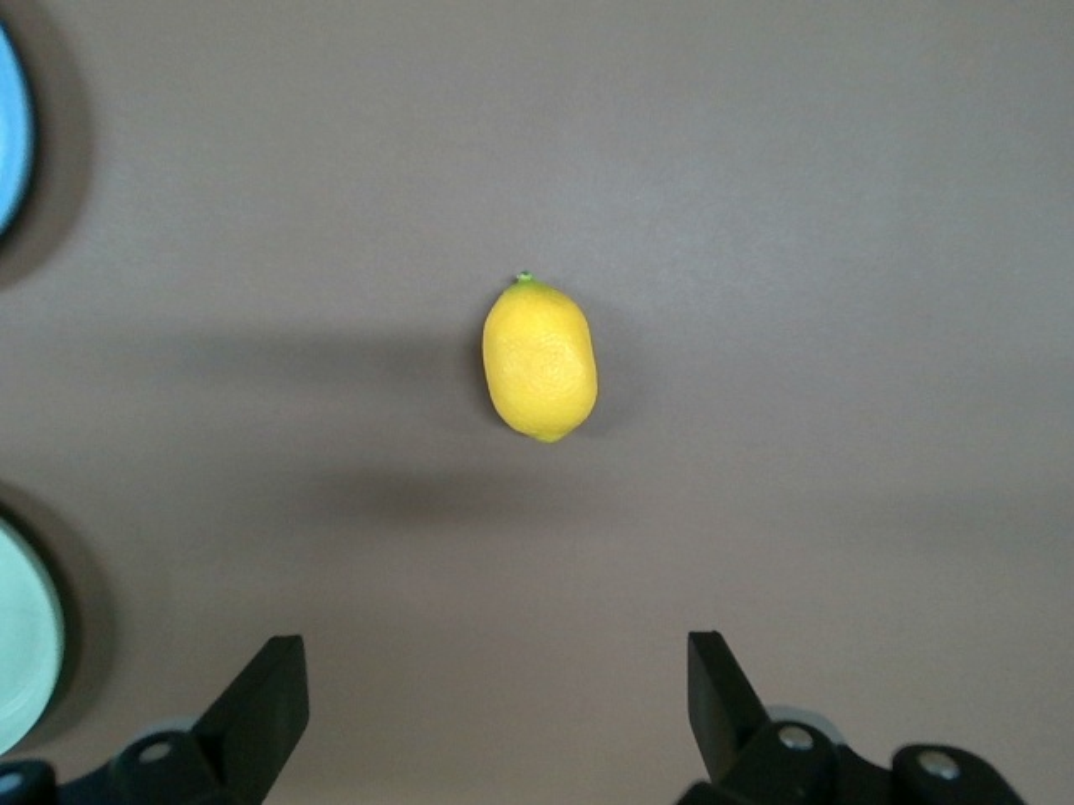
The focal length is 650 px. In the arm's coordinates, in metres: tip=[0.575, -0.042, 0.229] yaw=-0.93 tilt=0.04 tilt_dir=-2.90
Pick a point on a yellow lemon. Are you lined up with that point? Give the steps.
Yellow lemon: pixel (537, 361)
Going straight down, the gripper lands at: (525, 442)
Error right in the image ≈ 0.008 m
Error up in the image ≈ 0.055 m
Image right, in the arm's axes = (cos(yaw), sin(yaw)) = (cos(-0.93), sin(-0.93)) = (0.598, -0.802)
Image up, in the arm's axes = (-sin(yaw), cos(yaw)) = (0.802, 0.598)
Move = error right · image right + error up · image up = 0.008 · (0.598, -0.802) + 0.055 · (0.802, 0.598) = (0.049, 0.026) m
Goal = tip + move = (0.575, -0.042) + (0.049, 0.026) = (0.624, -0.016) m
Length of the move = √(0.049² + 0.026²) = 0.055 m
Lined up (within 0.02 m)? 0.055 ≥ 0.02, so no
